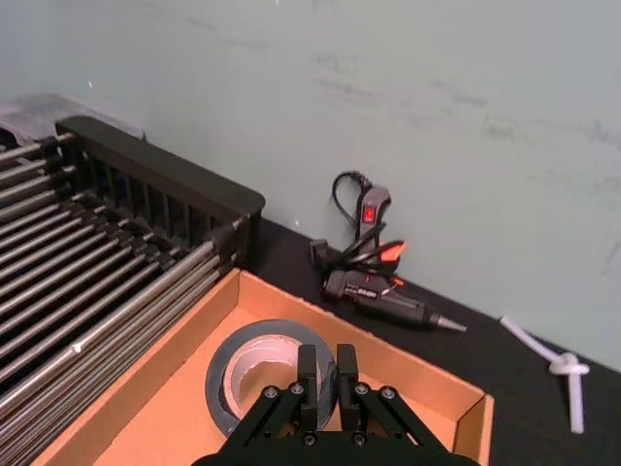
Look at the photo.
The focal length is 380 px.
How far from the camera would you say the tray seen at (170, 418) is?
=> 239 millimeters.
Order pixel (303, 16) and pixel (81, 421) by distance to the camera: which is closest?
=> Pixel (81, 421).
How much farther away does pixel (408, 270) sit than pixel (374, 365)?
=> 94 millimeters.
